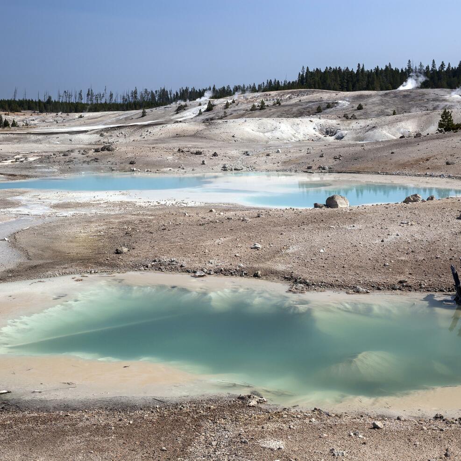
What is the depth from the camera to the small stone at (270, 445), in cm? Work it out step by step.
Opposite edges: (259, 443), (284, 445)
Physical span across the view ~ 21.5 cm
Span in pixels = sqrt((284 - 259)**2 + (445 - 443)**2) = 25 px
Focal length ~ 570 px
Depth = focal length * physical span / span in pixels = 570 * 21.5 / 25 = 490.2 cm
